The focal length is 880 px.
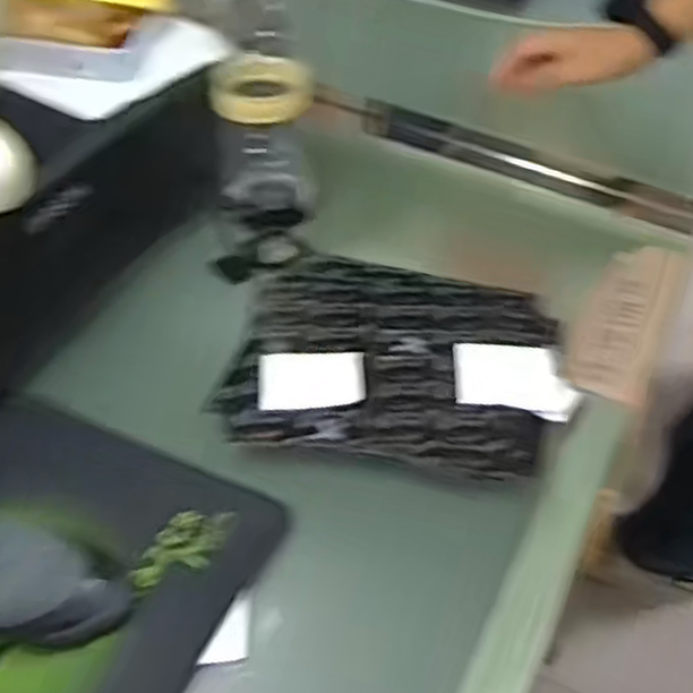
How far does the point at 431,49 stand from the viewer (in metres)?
1.00

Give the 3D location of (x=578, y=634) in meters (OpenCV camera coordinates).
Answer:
(0.355, 0.440, 1.320)

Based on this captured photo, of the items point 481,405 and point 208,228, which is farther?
point 208,228

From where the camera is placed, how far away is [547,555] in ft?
1.60

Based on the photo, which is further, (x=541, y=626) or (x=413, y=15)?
(x=413, y=15)

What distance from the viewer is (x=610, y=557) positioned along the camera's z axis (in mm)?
1308

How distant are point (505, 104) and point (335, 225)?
344 mm

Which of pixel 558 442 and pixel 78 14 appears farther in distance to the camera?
pixel 78 14

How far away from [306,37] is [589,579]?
2.895ft

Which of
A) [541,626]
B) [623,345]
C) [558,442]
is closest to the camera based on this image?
[541,626]

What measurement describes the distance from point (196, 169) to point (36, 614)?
0.31 metres

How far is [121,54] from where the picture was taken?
578mm

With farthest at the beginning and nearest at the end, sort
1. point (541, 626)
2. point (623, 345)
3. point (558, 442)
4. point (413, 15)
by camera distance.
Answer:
point (413, 15)
point (623, 345)
point (558, 442)
point (541, 626)

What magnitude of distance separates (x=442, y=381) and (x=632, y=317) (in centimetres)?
15.9

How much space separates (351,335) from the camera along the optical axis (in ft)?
1.89

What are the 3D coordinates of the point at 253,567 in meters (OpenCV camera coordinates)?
(-0.046, 0.114, 0.469)

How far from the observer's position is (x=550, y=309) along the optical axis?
766 millimetres

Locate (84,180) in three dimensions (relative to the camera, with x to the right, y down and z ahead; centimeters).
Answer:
(-15.0, -9.7, 53.4)

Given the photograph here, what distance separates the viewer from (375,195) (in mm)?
800

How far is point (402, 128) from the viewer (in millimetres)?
1106

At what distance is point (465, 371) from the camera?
0.55 meters

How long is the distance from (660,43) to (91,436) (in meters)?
0.59

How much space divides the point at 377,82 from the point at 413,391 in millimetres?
584
